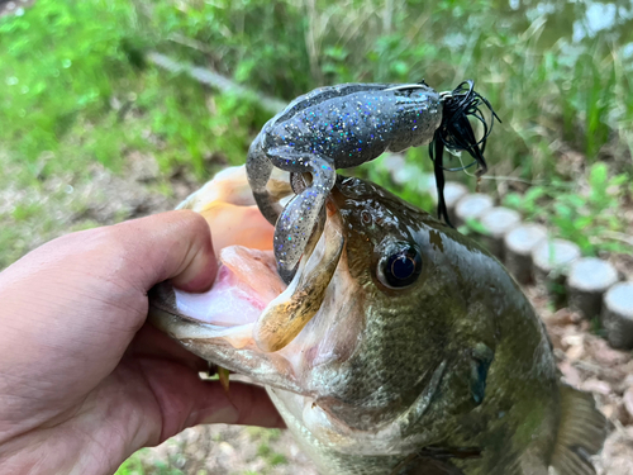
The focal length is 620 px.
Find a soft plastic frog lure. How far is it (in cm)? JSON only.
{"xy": [356, 143], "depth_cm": 18.0}
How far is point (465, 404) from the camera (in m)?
0.232
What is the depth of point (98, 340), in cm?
21.4
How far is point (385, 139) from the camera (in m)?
0.182
